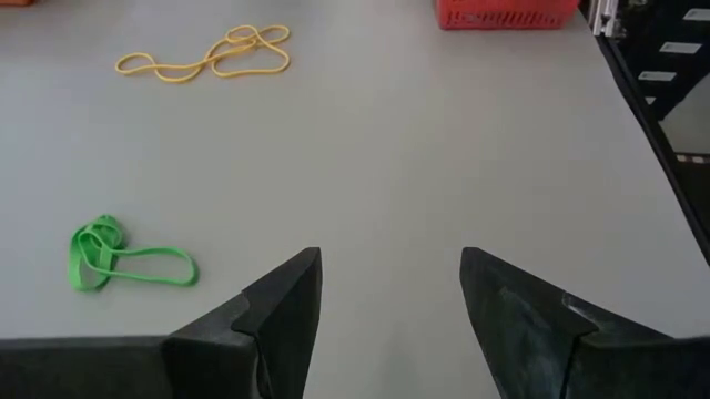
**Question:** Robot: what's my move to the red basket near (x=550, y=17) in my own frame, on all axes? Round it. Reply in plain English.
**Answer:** That's 18 cm right, 11 cm up and 29 cm forward.

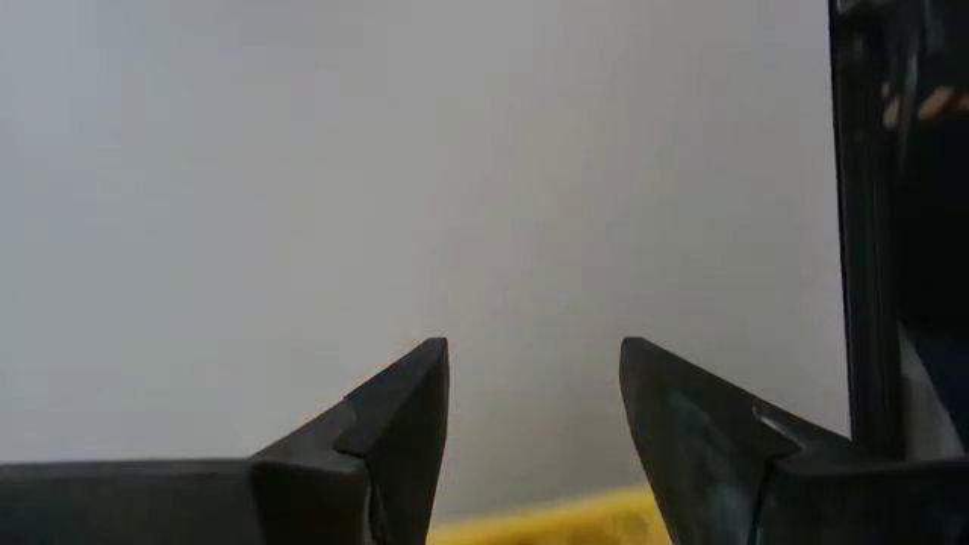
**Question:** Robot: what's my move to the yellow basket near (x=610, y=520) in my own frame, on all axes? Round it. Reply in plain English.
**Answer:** That's 3 cm right, 7 cm down and 2 cm forward.

